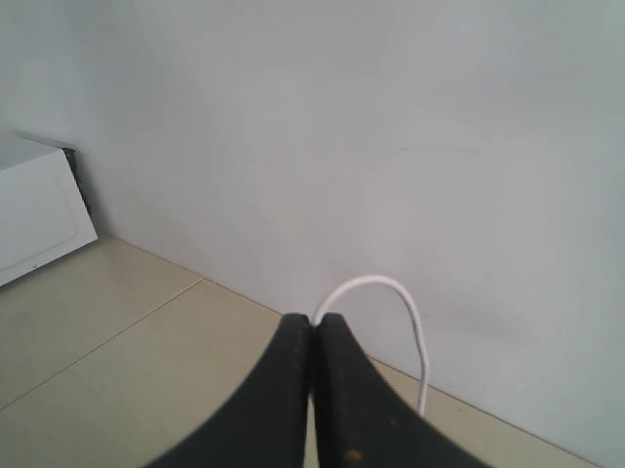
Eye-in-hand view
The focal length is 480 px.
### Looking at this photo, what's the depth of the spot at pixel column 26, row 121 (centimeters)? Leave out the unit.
132.1

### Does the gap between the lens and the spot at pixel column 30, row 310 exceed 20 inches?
yep

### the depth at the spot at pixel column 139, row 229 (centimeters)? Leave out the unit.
114.1

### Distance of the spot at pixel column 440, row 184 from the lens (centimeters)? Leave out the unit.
52.6

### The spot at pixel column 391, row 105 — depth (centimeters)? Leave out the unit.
52.3

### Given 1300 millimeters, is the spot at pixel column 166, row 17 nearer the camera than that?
yep

